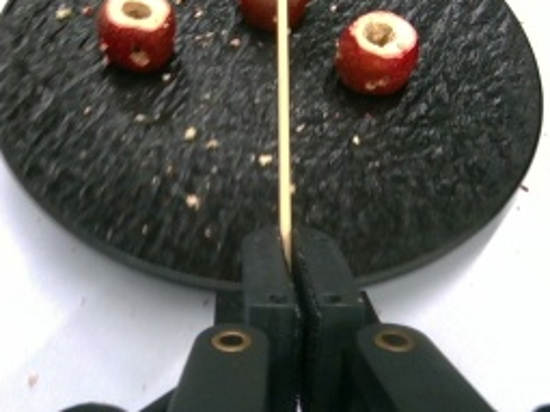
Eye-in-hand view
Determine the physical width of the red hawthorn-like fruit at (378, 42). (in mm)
29 millimeters

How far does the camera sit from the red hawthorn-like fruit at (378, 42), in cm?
18.2 centimeters

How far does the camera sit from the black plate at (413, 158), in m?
0.168 meters

